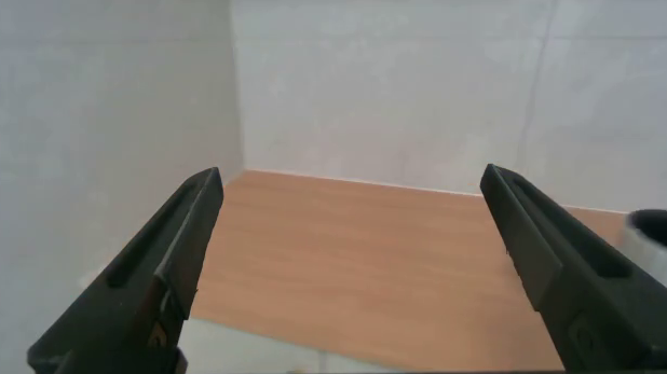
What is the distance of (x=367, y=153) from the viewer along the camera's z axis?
1051 mm

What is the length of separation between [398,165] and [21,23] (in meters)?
0.857

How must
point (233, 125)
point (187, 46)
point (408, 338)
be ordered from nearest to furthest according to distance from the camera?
1. point (408, 338)
2. point (187, 46)
3. point (233, 125)

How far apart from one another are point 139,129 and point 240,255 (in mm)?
344

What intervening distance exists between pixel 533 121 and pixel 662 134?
284mm

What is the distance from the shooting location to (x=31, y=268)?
0.560 metres

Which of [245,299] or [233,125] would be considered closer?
[245,299]

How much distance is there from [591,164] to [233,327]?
0.938 metres

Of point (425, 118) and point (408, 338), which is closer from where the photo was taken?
point (408, 338)

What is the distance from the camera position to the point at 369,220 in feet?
2.878

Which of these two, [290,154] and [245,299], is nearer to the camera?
[245,299]

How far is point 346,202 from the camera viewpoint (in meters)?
0.971

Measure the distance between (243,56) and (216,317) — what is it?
0.764 meters

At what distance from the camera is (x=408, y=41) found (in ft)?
2.990

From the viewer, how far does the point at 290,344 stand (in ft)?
1.733

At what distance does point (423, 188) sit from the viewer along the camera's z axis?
1.048 m

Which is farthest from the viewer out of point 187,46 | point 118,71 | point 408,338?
point 187,46

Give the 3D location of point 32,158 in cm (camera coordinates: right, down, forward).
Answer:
(-47.6, -4.4, 54.6)

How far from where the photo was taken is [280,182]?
108.8cm

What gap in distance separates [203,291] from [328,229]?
32.0cm

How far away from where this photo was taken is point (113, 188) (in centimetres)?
69.8

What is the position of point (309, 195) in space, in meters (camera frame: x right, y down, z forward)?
(-0.070, 0.024, 1.003)

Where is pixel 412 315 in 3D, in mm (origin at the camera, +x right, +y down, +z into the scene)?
(130, 211, 579)
